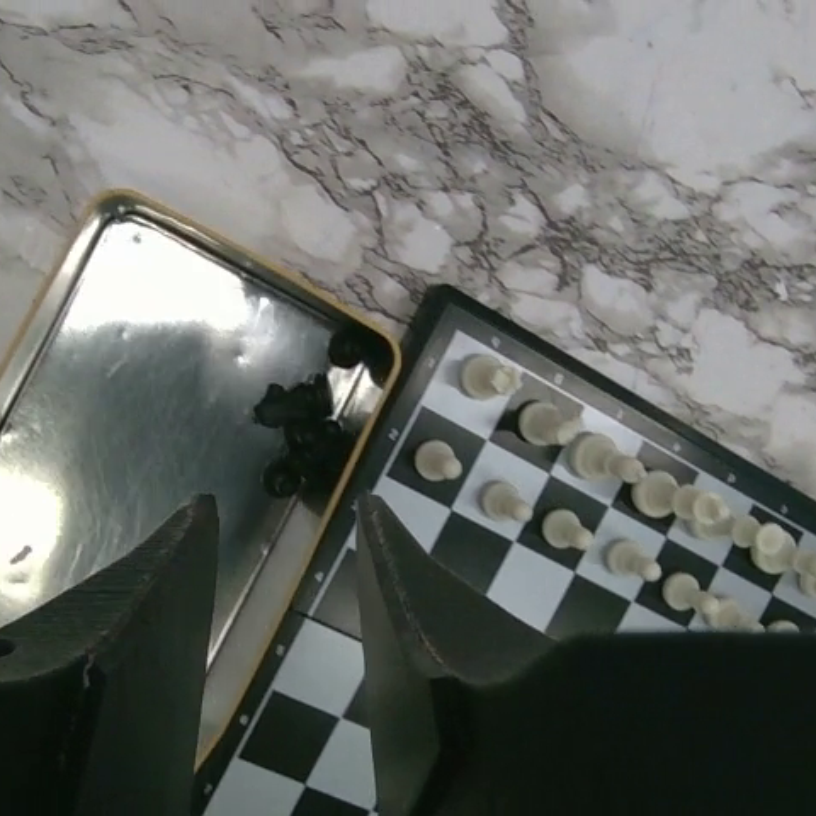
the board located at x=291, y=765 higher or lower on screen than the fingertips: lower
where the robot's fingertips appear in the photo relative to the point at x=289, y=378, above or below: below
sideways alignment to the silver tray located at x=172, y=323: left 4.9 centimeters
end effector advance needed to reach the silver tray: 12.9 centimeters
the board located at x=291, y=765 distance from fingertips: 19.2 centimeters
